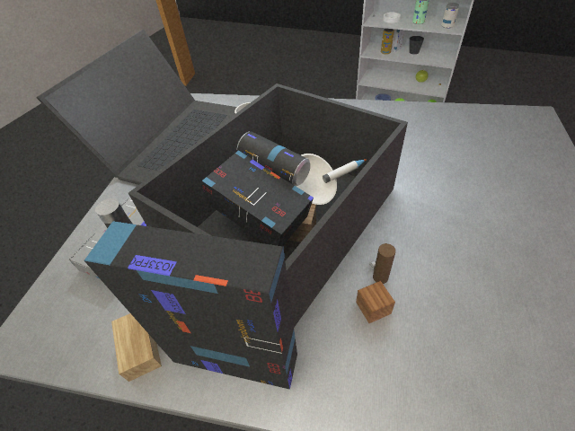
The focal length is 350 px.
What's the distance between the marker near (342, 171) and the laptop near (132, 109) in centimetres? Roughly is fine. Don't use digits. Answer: Fifty-seven centimetres
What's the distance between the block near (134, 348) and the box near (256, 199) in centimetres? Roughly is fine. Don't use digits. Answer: Twenty-nine centimetres
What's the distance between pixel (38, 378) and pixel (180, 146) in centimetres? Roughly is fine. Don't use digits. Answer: Fifty-seven centimetres
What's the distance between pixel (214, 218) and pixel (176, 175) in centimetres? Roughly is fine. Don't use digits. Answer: Fifteen centimetres
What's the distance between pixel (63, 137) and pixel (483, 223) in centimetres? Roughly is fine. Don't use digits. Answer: Two hundred sixty-six centimetres
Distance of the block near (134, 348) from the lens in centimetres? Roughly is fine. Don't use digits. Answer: Fifty-three centimetres
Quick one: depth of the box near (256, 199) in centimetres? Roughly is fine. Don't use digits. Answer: Fifty-eight centimetres
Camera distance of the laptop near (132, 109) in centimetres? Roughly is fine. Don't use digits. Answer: Eighty-nine centimetres
